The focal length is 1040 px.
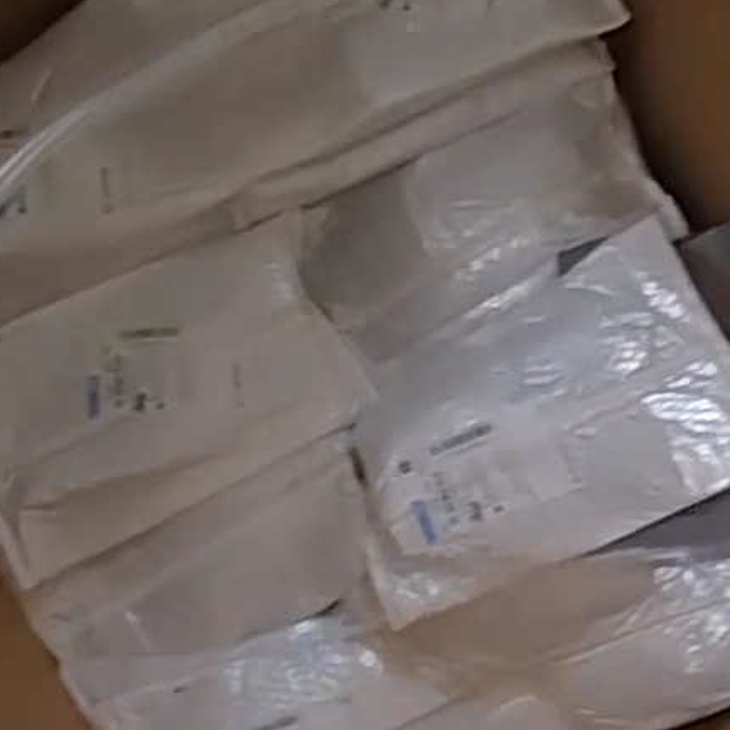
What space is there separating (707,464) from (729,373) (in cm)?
6.6

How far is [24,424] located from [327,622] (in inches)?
11.49

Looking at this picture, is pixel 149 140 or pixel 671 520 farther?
pixel 149 140

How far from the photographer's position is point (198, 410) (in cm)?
83.6

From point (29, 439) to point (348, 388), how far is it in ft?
0.853

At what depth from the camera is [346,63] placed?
84.1 centimetres

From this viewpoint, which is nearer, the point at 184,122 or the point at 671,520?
the point at 671,520

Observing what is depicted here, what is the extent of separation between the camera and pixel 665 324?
745 millimetres

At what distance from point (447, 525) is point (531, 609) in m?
0.097

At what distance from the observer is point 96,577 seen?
2.738 ft

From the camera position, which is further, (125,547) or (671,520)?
(125,547)

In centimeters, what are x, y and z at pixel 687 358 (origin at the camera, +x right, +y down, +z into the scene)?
(22.9, -0.3, 73.9)

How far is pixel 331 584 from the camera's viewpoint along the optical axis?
827 millimetres

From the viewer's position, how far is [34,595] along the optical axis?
0.823 meters

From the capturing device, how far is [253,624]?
2.707 ft

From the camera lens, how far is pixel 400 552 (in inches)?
30.75

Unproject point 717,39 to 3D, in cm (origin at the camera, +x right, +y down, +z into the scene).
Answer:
(24.9, -22.6, 76.5)

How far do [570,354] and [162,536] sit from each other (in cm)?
35.8

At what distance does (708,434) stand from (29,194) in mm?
532

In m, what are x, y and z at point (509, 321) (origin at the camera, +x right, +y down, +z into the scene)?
(0.111, -0.031, 0.803)

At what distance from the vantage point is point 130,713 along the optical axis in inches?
31.04
